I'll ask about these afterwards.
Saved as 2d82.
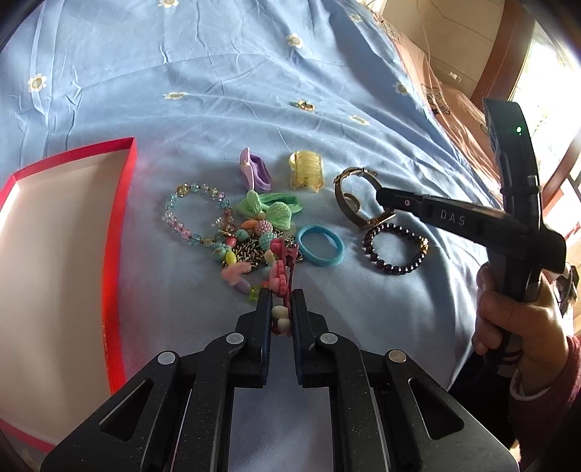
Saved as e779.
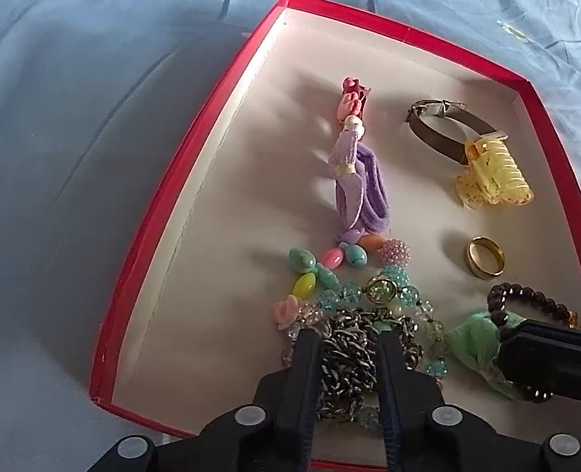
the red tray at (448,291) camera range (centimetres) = 16
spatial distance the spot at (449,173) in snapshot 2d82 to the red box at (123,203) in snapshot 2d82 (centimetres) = 61
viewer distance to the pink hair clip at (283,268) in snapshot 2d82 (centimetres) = 12
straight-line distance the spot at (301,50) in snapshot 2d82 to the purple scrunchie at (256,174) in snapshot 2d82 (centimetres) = 45
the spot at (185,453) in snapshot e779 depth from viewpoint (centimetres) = 7
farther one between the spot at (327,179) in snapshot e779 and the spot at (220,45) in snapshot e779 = spot at (220,45) in snapshot e779
